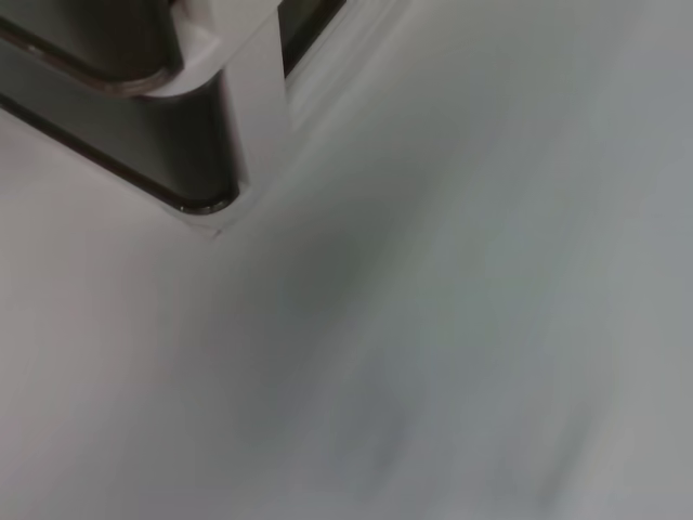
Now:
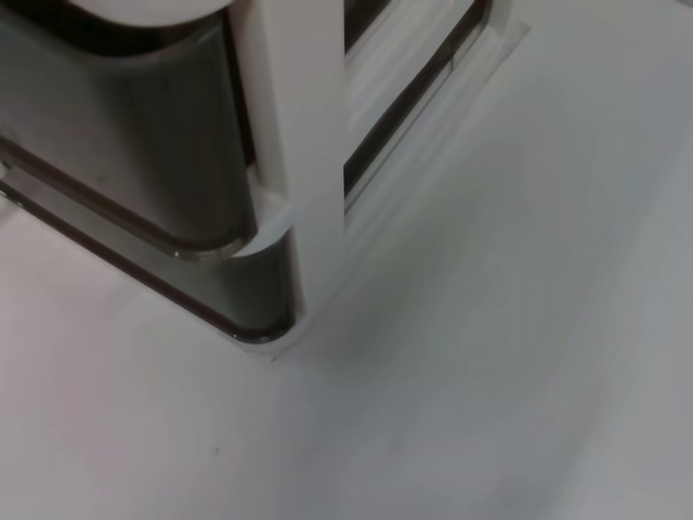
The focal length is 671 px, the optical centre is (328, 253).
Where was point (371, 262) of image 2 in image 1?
[318, 139]
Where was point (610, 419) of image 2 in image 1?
[547, 290]
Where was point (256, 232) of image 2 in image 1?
[182, 66]
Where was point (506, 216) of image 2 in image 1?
[454, 95]
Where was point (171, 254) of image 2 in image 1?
[95, 86]
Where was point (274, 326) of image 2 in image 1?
[216, 198]
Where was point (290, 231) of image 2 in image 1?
[222, 74]
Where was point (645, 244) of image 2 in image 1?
[591, 124]
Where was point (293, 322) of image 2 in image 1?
[237, 193]
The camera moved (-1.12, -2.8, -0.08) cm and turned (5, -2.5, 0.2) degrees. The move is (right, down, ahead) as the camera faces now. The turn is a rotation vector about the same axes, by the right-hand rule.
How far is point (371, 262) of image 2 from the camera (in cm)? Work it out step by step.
Match in image 1: (318, 139)
Lens distortion: small
Without the rotation = (318, 139) rotated by (-5, 2.5, -0.2) degrees = (347, 198)
Parallax in y = 198 - 262 = -64 px
Pixels from centre = 198 - 253 = -55 px
Depth = (focal length * move down - pixels from centre * move ahead) / parallax = (671 * (-2.8) - (-55) * (-0.08)) / (-64) = (-1878.8 - 4.4) / (-64) = -1883.2 / (-64) = 29.4 cm
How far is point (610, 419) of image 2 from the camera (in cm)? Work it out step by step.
Match in image 1: (547, 290)
Lens distortion: small
Without the rotation = (547, 290) rotated by (-5, 2.5, -0.2) degrees = (582, 349)
Parallax in y = 349 - 419 = -70 px
Pixels from centre = 349 - 253 = 96 px
Depth = (focal length * move down - pixels from centre * move ahead) / parallax = (671 * (-2.8) - 96 * (-0.08)) / (-70) = (-1878.8 - (-7.68)) / (-70) = -1871.12 / (-70) = 26.7 cm
